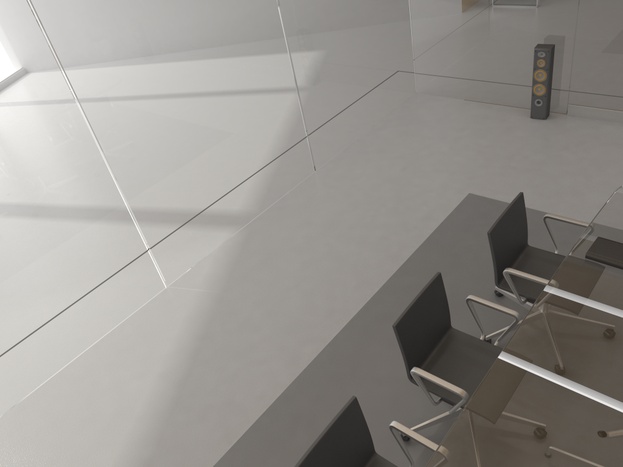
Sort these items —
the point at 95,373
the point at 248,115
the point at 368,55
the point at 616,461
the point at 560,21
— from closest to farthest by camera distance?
the point at 616,461, the point at 95,373, the point at 248,115, the point at 560,21, the point at 368,55

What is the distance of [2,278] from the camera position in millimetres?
3343

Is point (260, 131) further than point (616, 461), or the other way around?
point (260, 131)

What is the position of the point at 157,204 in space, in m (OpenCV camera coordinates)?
(-1.15, -0.22, 4.06)

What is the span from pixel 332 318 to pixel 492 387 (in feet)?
5.25

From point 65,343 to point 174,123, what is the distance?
68.7 inches

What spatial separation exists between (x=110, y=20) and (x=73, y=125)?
2.29 feet

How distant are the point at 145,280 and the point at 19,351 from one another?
98 cm

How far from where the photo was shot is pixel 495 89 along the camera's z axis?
5.62 metres

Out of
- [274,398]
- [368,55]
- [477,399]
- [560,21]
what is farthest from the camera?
[368,55]

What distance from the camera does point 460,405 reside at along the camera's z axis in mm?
2400

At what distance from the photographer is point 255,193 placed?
15.7ft

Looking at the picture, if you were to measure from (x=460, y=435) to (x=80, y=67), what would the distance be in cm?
298

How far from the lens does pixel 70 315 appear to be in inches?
148

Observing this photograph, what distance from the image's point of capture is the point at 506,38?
524cm

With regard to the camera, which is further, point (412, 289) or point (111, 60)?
point (412, 289)

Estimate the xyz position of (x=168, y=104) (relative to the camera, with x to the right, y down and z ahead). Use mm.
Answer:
(-1030, -930, 3880)

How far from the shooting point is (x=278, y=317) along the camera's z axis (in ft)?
12.6

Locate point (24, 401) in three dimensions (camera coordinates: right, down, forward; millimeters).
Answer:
(-1952, 1142, 3663)

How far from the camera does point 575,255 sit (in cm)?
275

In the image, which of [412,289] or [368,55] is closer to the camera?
[412,289]

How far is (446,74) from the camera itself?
19.4 feet

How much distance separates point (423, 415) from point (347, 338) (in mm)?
745
